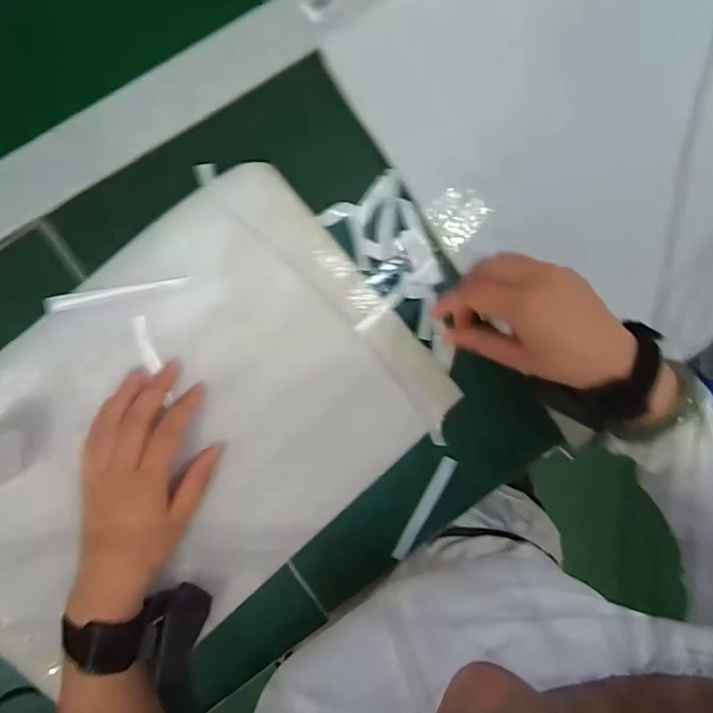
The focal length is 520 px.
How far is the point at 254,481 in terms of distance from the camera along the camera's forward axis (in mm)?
428

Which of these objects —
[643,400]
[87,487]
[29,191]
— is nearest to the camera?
[643,400]

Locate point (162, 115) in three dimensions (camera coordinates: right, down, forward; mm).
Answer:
(-158, -196, 422)

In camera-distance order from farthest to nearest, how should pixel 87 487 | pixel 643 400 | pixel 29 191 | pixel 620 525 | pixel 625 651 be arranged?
pixel 620 525
pixel 29 191
pixel 87 487
pixel 643 400
pixel 625 651

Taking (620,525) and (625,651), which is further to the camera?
(620,525)

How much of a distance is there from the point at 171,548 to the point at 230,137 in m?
0.332

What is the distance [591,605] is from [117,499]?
0.321 meters

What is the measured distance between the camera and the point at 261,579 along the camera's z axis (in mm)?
423

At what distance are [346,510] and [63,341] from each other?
0.858 feet

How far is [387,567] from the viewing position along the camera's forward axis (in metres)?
0.453

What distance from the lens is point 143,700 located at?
1.277 feet

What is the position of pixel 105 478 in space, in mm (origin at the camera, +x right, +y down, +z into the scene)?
(-182, 88, 376)

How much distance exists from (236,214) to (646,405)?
0.328 m

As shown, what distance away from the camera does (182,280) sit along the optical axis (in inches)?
15.97

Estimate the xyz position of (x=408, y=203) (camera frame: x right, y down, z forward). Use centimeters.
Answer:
(4.4, -12.9, 44.0)

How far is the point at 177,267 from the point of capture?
0.403 metres

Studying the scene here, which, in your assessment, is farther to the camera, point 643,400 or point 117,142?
point 117,142

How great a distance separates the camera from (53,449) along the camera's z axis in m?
0.402

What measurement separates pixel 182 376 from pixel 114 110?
0.714 feet

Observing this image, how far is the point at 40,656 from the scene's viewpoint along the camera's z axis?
395 mm

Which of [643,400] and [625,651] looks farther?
[643,400]

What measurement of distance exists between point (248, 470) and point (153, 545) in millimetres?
88

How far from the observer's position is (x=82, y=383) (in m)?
0.397
